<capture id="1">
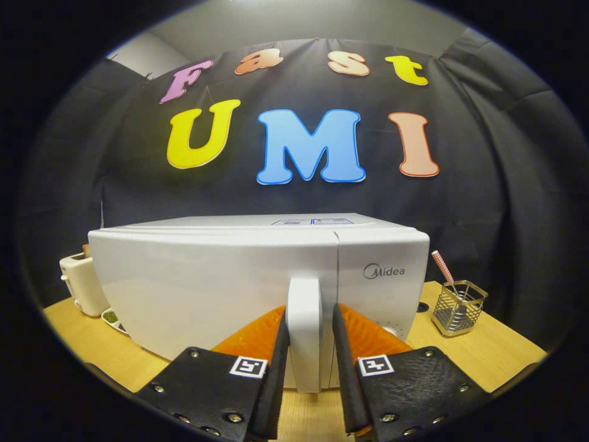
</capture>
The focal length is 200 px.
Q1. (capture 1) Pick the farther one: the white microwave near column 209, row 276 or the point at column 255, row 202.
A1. The point at column 255, row 202.

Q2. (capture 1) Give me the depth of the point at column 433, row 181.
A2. 535 mm.

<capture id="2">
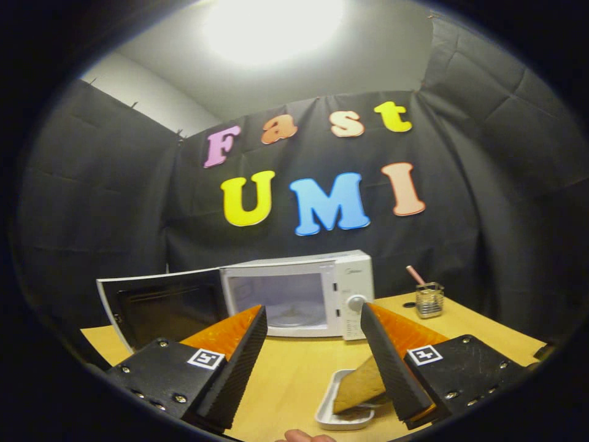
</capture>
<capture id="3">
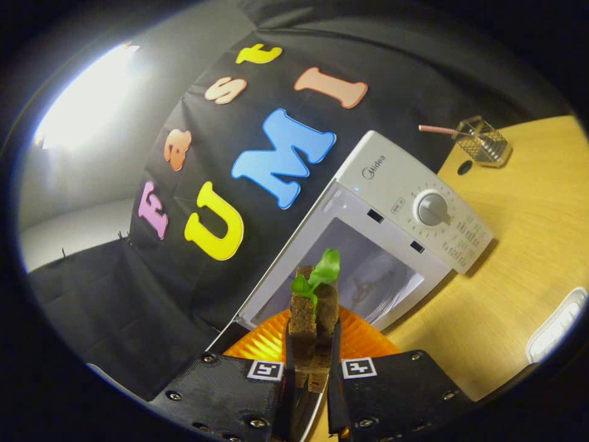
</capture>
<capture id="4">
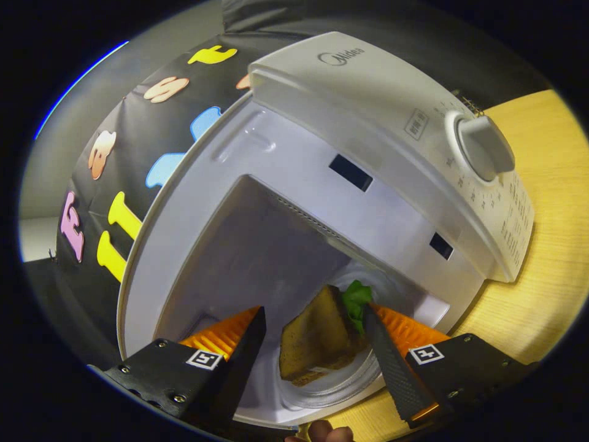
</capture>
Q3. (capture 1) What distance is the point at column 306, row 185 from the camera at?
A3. 592 mm.

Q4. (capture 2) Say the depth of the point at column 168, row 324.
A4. 314 mm.

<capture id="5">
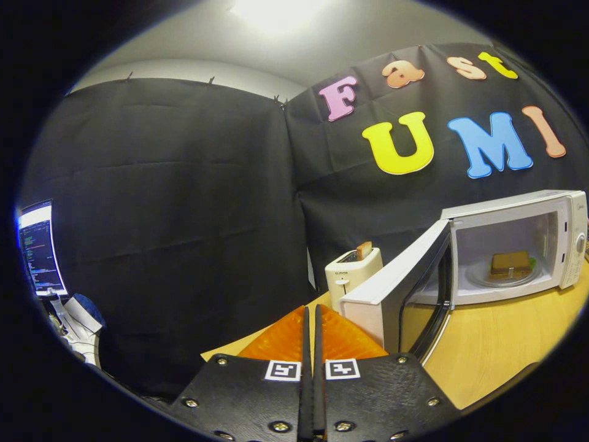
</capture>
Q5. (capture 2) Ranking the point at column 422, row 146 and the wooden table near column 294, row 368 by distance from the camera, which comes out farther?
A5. The point at column 422, row 146.

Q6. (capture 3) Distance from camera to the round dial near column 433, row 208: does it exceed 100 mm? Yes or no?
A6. Yes.

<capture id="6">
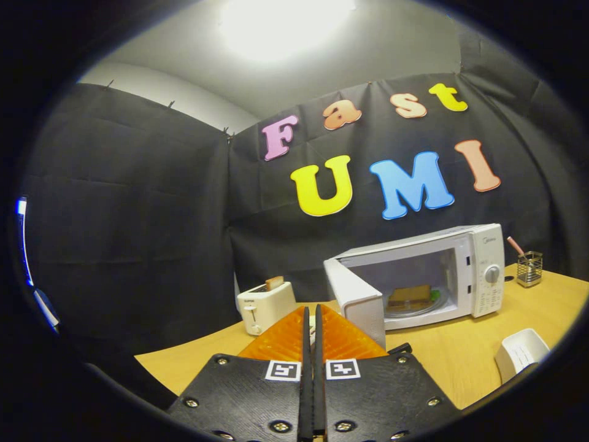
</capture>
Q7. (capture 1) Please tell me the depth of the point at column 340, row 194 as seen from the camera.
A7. 581 mm.

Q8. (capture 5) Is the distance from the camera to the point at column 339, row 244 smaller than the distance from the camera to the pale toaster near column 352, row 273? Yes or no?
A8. No.

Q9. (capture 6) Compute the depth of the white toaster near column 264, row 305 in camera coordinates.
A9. 545 mm.

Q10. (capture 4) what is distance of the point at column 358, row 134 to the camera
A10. 79 mm.

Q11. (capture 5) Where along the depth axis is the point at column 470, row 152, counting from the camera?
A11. 520 mm.

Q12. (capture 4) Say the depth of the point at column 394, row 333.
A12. 85 mm.

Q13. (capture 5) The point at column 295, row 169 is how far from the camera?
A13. 1159 mm.

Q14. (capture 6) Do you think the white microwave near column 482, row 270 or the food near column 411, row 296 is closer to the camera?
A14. The white microwave.

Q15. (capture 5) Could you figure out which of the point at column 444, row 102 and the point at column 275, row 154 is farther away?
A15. The point at column 275, row 154.

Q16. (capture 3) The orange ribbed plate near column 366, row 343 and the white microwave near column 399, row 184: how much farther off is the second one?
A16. 117 mm.

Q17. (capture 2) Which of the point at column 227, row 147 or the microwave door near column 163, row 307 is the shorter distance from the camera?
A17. The microwave door near column 163, row 307.

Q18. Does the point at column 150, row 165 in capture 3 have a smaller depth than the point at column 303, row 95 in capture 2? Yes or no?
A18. Yes.

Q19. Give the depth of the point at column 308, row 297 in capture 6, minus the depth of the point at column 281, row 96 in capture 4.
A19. 861 mm.

